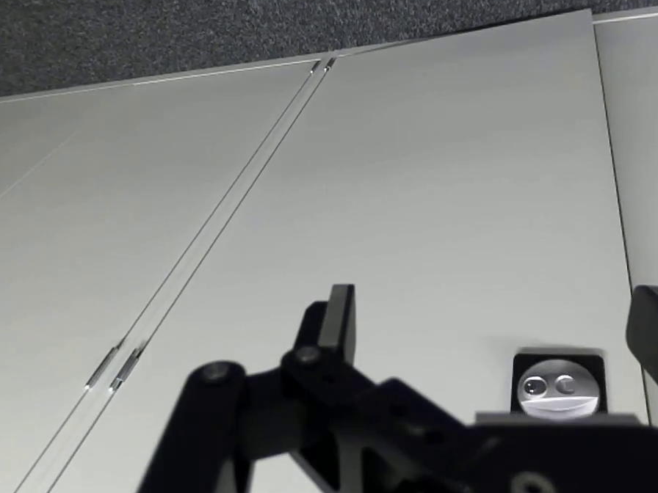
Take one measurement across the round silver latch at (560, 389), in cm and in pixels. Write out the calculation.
Physical size ≈ 7.4 cm
Endpoints: (518, 389), (599, 389)
Size in pixels = 599 - 518 = 81 px
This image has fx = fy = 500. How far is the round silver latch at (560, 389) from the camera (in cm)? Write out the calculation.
Distance from the camera = focal length * physical size / size in pixels = 500 * 7.4 / 81 = 45.7 cm
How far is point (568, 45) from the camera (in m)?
1.037
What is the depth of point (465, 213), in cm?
72.7
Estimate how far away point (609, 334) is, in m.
0.526
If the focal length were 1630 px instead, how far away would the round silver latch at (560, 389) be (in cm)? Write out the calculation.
Distance from the camera = focal length * physical size / size in pixels = 1630 * 7.4 / 81 = 148.9 cm
